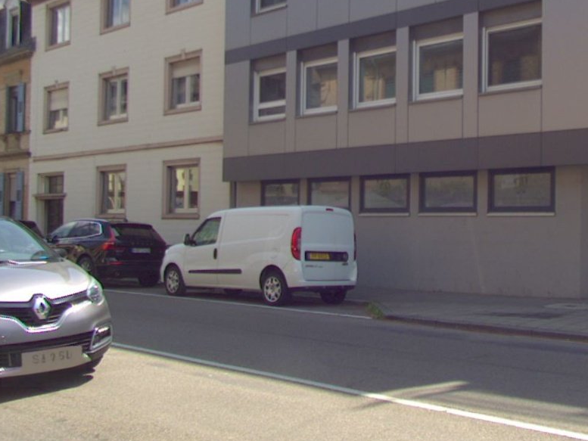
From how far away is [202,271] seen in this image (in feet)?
50.5

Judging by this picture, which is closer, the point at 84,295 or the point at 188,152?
the point at 84,295

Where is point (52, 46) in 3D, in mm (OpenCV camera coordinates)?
(-8885, -6311, 29082)

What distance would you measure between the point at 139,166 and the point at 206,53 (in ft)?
14.7

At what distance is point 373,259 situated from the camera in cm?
1705

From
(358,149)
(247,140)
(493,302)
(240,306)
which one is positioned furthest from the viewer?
(247,140)

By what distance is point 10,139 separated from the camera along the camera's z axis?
30699 millimetres

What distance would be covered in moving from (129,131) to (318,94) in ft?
26.2

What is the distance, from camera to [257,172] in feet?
63.3

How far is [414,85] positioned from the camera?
1590 centimetres

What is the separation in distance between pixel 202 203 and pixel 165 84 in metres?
4.05

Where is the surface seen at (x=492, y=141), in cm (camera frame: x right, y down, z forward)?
(384, -148, 1427)

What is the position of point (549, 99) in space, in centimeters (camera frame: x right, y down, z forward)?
(469, -215, 1336)

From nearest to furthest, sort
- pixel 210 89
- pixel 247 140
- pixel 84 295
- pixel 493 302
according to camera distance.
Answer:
pixel 84 295
pixel 493 302
pixel 247 140
pixel 210 89

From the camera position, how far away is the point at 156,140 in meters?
23.5

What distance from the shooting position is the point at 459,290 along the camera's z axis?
50.2 ft

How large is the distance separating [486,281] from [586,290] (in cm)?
212

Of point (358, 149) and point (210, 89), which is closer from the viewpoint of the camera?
point (358, 149)

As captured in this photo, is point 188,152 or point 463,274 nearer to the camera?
point 463,274

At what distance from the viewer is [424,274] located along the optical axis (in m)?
16.0

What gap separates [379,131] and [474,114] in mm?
2446

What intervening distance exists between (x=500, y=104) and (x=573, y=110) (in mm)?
1528

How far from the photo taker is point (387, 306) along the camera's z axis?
45.1 feet
